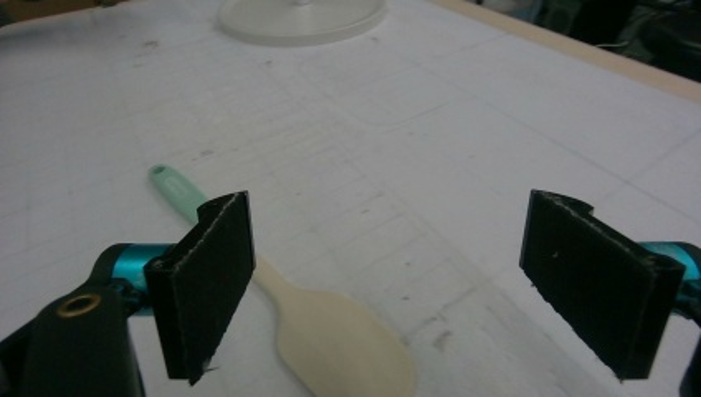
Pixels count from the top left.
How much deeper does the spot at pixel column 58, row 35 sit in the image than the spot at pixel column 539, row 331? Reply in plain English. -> I'd say 0.271m.
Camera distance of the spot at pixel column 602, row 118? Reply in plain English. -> I'd estimate 0.273m.
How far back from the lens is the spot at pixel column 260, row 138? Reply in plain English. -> It's roughly 0.267m from the lens.
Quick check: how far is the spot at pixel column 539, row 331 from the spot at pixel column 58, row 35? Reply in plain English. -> They're about 0.575m apart.
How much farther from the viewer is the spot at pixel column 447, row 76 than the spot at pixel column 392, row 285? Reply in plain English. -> Roughly 0.147m farther from the camera.
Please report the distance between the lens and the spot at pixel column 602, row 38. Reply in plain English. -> 1.454m, roughly.
